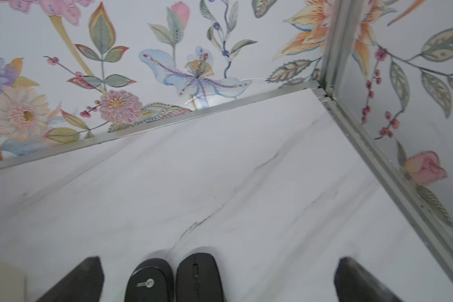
**Could you tell me the side and height adjustment to line the gripper up with the black mouse at pixel x=200, y=296? In cm, please. A rough figure will do. Just the number. Use signs: + is right and down.**
-2, 20

**What's the remaining forward stroke to the black mouse at pixel x=200, y=296? In cm, please. A rough figure will do. Just the number.**
11

